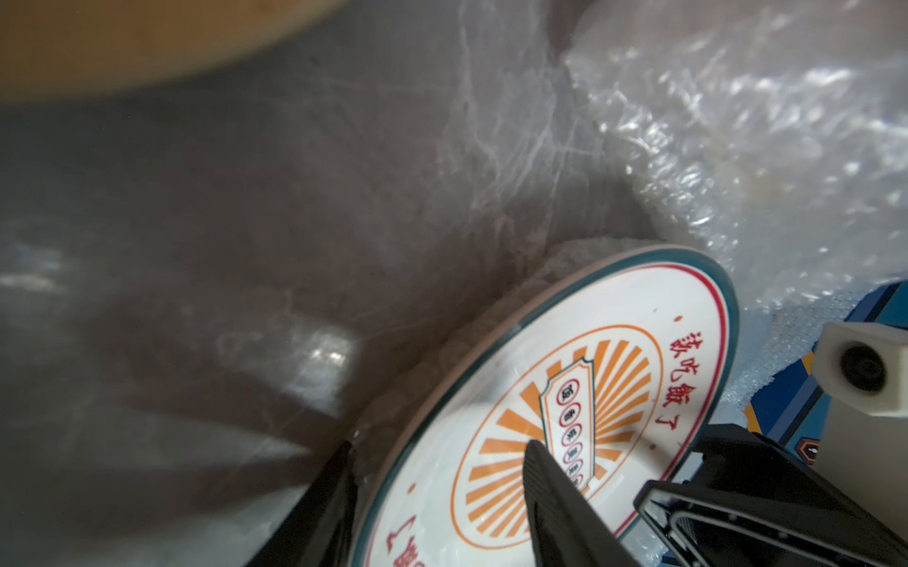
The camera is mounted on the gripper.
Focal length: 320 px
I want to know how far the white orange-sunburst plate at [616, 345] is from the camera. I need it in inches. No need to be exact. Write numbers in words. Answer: five inches
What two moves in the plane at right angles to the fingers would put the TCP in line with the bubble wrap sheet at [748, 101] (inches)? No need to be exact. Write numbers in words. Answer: two inches to the right, four inches up
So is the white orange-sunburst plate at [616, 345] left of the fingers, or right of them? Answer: right
